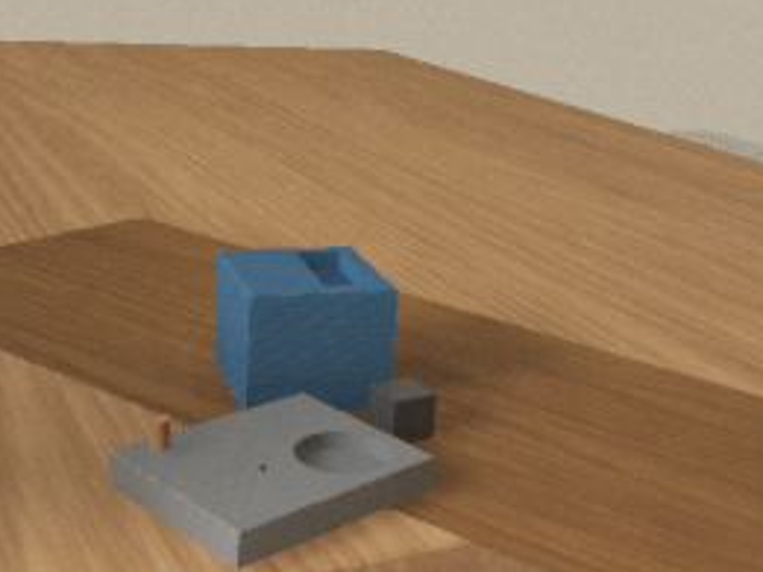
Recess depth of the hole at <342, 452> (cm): 0.8
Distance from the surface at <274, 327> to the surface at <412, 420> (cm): 8.0
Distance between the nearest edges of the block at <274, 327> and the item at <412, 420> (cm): 1.7
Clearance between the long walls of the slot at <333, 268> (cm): 2.6
